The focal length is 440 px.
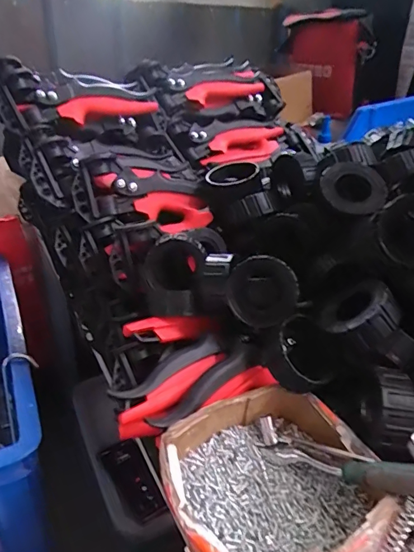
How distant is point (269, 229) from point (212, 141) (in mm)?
269

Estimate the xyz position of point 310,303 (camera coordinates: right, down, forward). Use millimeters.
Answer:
(103, 27, 435)

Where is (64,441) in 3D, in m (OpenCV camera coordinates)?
(-0.337, 0.393, 1.043)

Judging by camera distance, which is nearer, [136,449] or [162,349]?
[162,349]

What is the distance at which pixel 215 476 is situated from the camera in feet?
1.21

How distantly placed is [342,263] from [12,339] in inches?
21.11

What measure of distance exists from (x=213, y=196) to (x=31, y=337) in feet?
2.26

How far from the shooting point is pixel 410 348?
38.7 cm

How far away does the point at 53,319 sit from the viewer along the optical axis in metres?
1.01

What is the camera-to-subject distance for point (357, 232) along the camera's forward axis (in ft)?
1.40

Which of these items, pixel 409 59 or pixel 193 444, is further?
pixel 409 59

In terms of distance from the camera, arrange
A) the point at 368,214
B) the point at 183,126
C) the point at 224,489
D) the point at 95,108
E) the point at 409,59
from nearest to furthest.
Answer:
the point at 224,489, the point at 368,214, the point at 95,108, the point at 183,126, the point at 409,59

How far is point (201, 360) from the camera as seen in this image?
1.412ft

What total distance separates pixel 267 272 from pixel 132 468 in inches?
21.86

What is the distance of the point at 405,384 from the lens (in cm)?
36.2

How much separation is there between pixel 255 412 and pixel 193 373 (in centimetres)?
6.8

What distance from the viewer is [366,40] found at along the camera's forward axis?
2.988ft

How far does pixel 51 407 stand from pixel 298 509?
2.745 feet

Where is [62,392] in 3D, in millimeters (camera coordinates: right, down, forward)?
(-347, 281, 1060)

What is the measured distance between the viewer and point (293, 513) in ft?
1.17

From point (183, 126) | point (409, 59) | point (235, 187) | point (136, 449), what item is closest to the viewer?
point (235, 187)

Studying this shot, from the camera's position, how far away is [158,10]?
4.777ft
